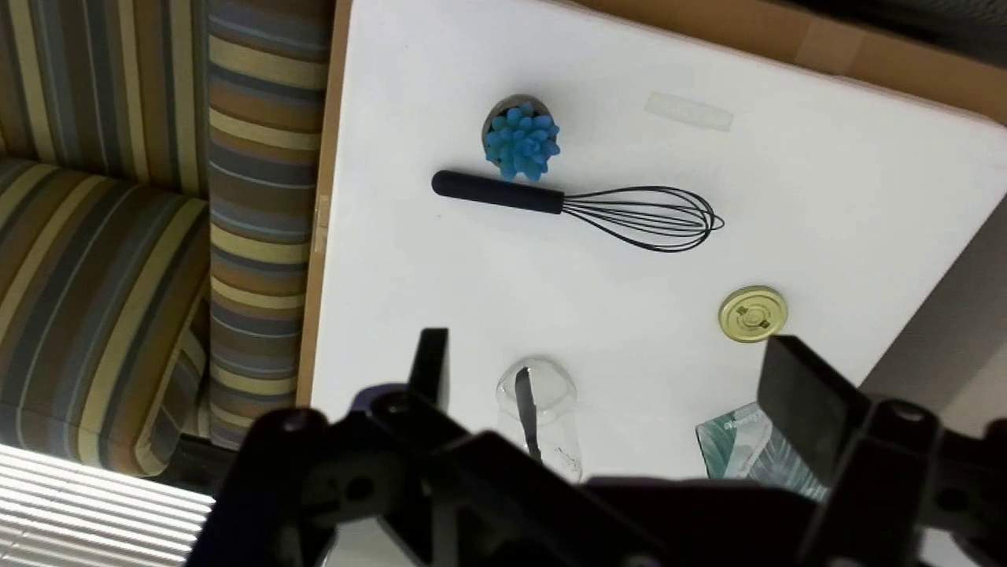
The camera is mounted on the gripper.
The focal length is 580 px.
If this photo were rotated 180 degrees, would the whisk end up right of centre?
no
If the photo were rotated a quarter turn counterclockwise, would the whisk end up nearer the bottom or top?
top
